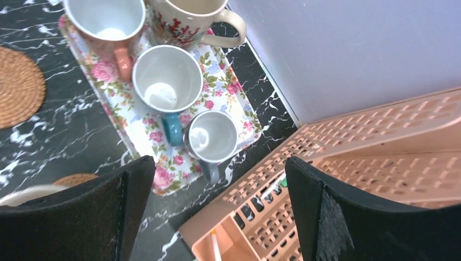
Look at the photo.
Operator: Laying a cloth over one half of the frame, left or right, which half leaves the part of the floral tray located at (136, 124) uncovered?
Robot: right
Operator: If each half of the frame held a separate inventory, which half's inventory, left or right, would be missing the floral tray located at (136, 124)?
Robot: right
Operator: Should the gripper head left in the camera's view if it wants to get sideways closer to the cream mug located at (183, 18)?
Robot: yes
